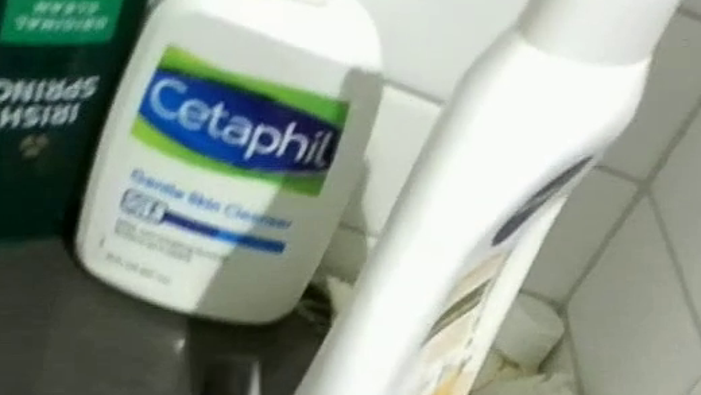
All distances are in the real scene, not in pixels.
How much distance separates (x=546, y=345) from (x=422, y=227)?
0.21m

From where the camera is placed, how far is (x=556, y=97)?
0.886 ft

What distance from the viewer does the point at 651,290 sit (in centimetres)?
40.7

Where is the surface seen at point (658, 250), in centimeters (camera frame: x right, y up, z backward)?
(12.8, -2.2, -41.2)

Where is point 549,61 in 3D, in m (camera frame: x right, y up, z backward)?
(0.053, 0.036, -0.268)

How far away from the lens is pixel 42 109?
0.38 meters

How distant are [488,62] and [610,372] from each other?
194 millimetres

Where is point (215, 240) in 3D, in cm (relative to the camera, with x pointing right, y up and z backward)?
(-5.5, -1.8, -40.4)

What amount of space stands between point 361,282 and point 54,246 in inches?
7.76

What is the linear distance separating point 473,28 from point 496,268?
0.13 metres

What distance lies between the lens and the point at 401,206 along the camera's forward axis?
0.28 meters

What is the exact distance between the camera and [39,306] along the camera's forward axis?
1.312ft

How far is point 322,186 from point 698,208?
5.87 inches

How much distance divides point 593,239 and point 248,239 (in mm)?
163

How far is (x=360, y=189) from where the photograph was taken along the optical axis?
0.45 metres

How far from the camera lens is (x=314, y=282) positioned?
1.532 feet

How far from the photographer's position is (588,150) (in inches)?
11.31

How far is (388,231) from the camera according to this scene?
0.28 m
